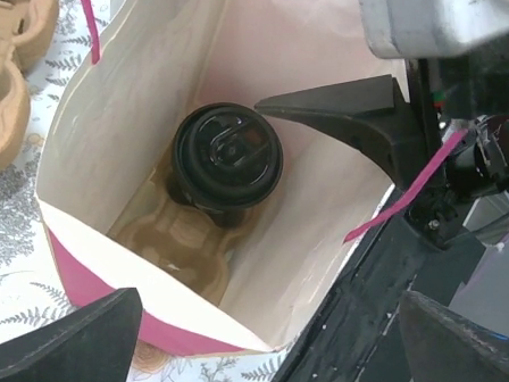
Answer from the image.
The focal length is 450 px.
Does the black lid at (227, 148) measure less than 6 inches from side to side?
yep
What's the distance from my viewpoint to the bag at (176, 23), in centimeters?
27.0 centimeters, roughly.
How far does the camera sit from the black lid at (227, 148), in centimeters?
Around 34.6 centimeters.
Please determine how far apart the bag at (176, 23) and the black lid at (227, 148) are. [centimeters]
Somewhere around 10.0 centimeters.
